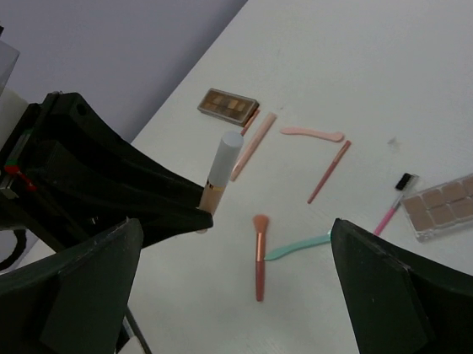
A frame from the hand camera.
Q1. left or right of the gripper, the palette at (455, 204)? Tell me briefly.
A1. I'm going with right.

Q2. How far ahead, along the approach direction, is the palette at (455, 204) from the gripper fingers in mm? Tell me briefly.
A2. Around 128 mm to go.

